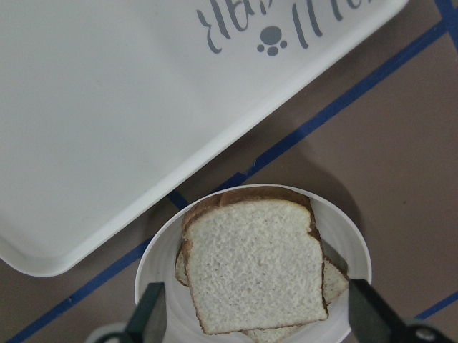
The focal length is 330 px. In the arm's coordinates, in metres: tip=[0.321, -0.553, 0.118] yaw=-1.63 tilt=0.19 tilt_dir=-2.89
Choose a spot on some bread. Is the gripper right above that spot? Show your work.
Bread: pixel (253, 251)
Spot straight below the gripper: (241, 222)
Gap right in the image ≈ 0.009 m
Gap up in the image ≈ -0.024 m
Image right, in the arm's axes = (cos(yaw), sin(yaw)) = (cos(-1.63), sin(-1.63)) = (-0.059, -0.998)
Image up, in the arm's axes = (-sin(yaw), cos(yaw)) = (0.998, -0.059)
Move = gap right × image right + gap up × image up = 0.009 × (-0.059, -0.998) + (-0.024) × (0.998, -0.059) = (-0.024, -0.008) m
New position = tip + move = (0.321, -0.553) + (-0.024, -0.008) = (0.297, -0.561) m
Distance to move = √((-0.024)² + (-0.008)²) = 0.025 m
Lined up (within 0.02 m)? 0.025 ≥ 0.02, so no
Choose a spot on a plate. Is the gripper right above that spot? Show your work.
Plate: pixel (342, 239)
Spot straight below the gripper: (241, 222)
Gap right in the image ≈ 0.089 m
Gap up in the image ≈ -0.035 m
Image right, in the arm's axes = (cos(yaw), sin(yaw)) = (cos(-1.63), sin(-1.63)) = (-0.059, -0.998)
Image up, in the arm's axes = (-sin(yaw), cos(yaw)) = (0.998, -0.059)
Move = gap right × image right + gap up × image up = 0.089 × (-0.059, -0.998) + (-0.035) × (0.998, -0.059) = (-0.040, -0.087) m
New position = tip + move = (0.321, -0.553) + (-0.040, -0.087) = (0.281, -0.640) m
Distance to move = √((-0.040)² + (-0.087)²) = 0.096 m
Lined up (within 0.02 m)? 0.096 ≥ 0.02, so no
